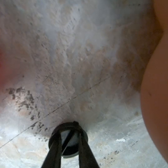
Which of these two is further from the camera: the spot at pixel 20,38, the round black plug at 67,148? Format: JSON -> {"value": "round black plug at 67,148"}
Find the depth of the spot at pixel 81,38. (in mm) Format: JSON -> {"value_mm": 73}
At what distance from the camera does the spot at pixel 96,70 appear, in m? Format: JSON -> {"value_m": 0.085}
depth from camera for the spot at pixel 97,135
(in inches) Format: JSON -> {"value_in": 4.4}
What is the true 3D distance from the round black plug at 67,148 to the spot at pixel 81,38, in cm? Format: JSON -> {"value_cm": 9.1}
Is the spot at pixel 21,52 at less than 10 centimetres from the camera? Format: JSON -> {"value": true}
